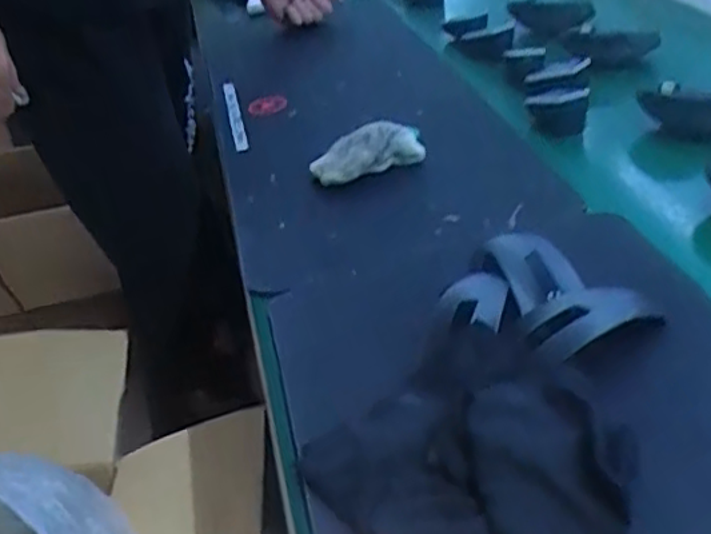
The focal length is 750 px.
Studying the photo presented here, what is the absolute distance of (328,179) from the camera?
2.369 ft

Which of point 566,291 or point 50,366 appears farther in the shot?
point 50,366

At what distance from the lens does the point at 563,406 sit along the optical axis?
426 mm

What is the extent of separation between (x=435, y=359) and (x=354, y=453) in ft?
0.257

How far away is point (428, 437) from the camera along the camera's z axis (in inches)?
17.09

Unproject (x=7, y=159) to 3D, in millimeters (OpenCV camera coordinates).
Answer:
(-886, -274, 1960)

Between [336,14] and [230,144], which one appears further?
[336,14]

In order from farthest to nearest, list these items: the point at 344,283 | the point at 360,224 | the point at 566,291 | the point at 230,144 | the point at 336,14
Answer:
the point at 336,14 → the point at 230,144 → the point at 360,224 → the point at 344,283 → the point at 566,291

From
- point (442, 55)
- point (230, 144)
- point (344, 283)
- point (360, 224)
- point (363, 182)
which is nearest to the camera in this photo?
point (344, 283)

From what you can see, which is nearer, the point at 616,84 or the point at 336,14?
the point at 616,84

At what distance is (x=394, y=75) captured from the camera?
100.8 cm

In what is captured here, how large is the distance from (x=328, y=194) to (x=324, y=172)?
0.068 feet

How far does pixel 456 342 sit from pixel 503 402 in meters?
0.065

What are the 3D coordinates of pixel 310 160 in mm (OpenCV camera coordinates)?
(-46, -108, 766)

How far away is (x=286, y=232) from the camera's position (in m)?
0.667

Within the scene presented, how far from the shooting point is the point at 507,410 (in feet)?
1.397

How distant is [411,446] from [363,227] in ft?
0.858

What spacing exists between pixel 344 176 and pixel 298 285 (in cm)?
16.5

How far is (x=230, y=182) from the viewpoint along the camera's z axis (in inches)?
31.48

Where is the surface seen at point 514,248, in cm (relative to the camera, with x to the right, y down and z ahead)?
(11.7, -1.3, 54.7)

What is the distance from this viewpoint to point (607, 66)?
89.4 centimetres

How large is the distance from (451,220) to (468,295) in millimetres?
147

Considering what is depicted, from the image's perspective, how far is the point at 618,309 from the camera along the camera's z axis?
476mm
